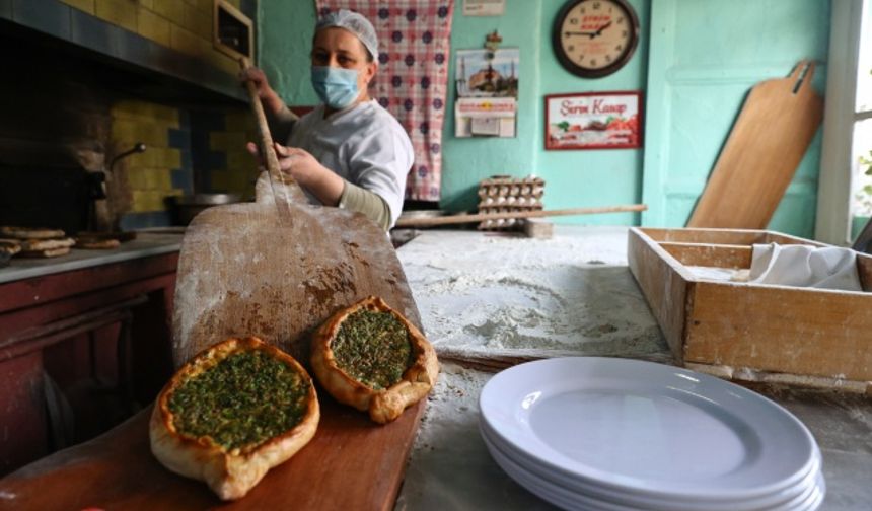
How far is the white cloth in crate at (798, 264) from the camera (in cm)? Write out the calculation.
Edge pixels: (751, 261), (857, 269)
Physical span ≈ 29.9 cm
Span in pixels = √((857 - 751)² + (269 - 261)²) = 106 px
Focal length ≈ 490 px
Distance from the camera = focal length × physical span / span in pixels = 490 × 29.9 / 106 = 138.2 cm
